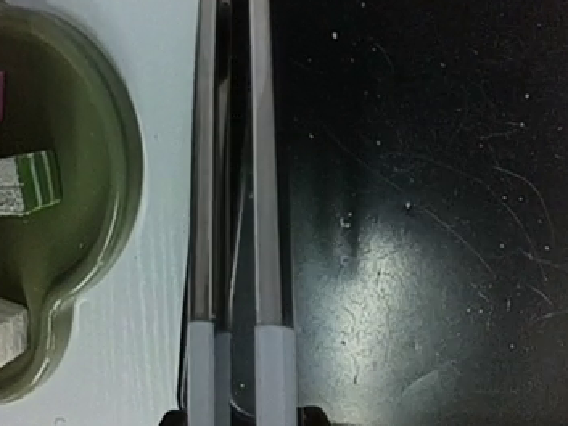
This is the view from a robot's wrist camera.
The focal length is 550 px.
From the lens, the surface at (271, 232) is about 81 mm away.
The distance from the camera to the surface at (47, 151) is 260 mm.
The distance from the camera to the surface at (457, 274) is 252 mm.
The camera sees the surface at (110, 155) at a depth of 248 mm.
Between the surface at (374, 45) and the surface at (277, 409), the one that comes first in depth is the surface at (277, 409).
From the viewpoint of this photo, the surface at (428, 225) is 249 mm away.
